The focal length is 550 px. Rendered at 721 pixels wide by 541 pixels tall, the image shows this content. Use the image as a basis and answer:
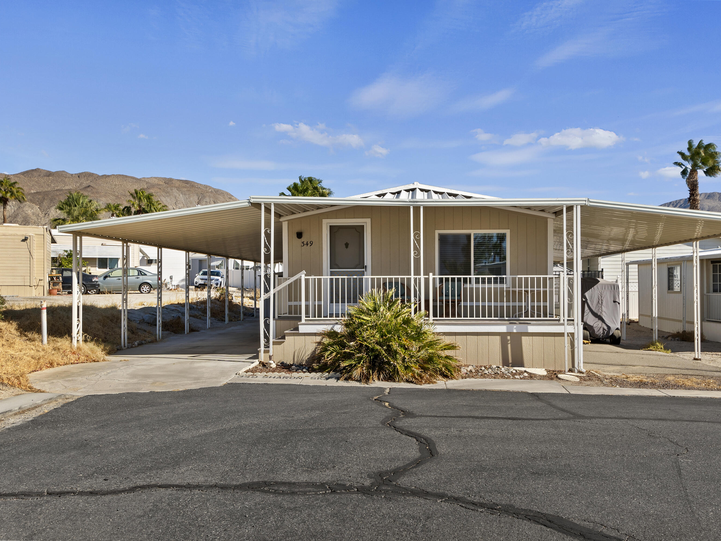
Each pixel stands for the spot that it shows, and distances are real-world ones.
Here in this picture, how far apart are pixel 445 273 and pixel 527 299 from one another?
1.96 metres

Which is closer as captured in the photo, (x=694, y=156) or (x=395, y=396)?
(x=395, y=396)

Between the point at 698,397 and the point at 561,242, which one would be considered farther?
the point at 561,242

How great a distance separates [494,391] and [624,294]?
15975 millimetres

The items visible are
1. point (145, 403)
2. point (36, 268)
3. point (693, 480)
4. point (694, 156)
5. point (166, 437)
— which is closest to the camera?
point (693, 480)

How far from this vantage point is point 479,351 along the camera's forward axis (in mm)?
9964

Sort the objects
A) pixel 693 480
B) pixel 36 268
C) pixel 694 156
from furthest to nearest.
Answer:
pixel 694 156 > pixel 36 268 > pixel 693 480

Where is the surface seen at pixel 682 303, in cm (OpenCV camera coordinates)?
(997, 101, 1667)

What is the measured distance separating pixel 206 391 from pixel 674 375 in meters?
8.09

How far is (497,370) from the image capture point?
31.4 ft

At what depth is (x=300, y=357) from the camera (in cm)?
1001

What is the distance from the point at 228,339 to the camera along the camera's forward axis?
15.3m

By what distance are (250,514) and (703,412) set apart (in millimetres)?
5749

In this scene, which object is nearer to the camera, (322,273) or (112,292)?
(322,273)

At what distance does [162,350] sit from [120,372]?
3.18 m

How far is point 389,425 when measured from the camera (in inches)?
229

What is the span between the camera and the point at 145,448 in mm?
5044

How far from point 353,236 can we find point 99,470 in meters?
7.99

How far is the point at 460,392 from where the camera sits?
7898mm

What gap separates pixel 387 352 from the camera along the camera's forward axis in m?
8.77

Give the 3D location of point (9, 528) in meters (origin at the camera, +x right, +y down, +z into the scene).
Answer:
(-2.18, 1.60, 3.48)

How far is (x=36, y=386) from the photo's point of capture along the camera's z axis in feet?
26.4

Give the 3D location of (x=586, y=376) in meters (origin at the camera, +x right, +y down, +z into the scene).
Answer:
(3.91, 1.83, 9.37)
